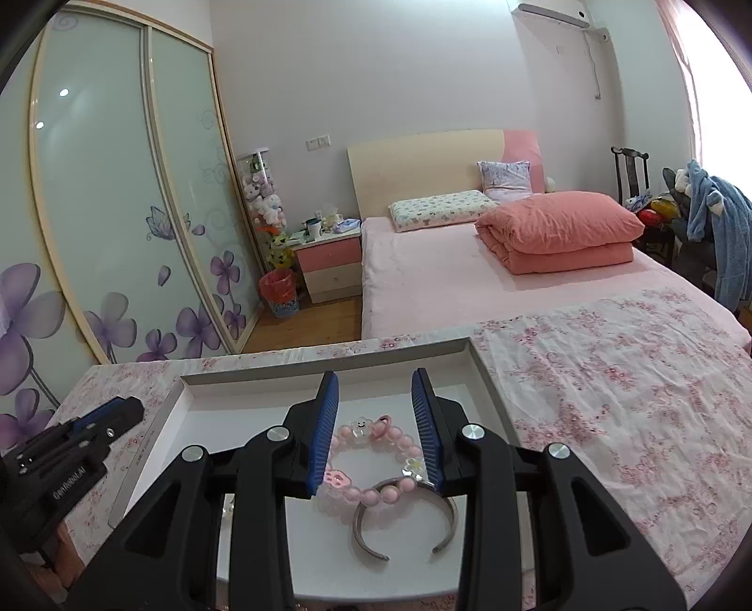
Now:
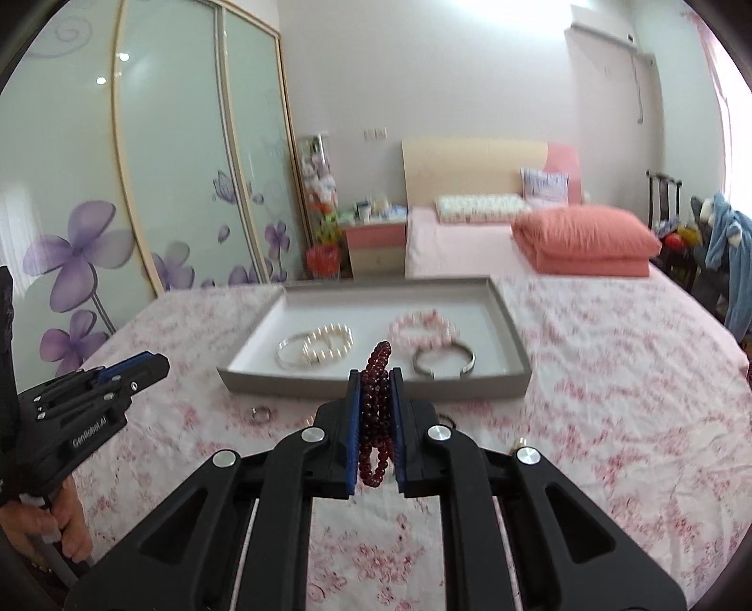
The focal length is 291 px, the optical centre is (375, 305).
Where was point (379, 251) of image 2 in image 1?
[335, 269]
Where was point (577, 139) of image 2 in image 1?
[535, 123]
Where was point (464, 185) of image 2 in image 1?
[418, 187]
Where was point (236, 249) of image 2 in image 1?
[180, 290]
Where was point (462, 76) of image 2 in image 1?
[406, 71]
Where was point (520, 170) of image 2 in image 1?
[478, 164]
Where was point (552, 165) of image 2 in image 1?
[511, 154]
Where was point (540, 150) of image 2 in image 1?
[496, 139]
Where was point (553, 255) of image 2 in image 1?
[528, 253]
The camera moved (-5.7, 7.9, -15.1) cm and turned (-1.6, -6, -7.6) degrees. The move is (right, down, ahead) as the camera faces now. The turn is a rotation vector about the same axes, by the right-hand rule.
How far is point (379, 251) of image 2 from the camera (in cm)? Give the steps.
Match in image 1: (335, 269)
Lens distortion: small
Corrected for the turn = (335, 269) rotated by (1.6, 6, 7.6) degrees = (371, 258)
Disparity in x = 371 - 379 = -8 px, too small to triangulate
Depth: about 211.1 cm
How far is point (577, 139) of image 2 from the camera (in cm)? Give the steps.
Match in image 1: (535, 123)
Lens distortion: too large to triangulate
Depth: about 170.8 cm
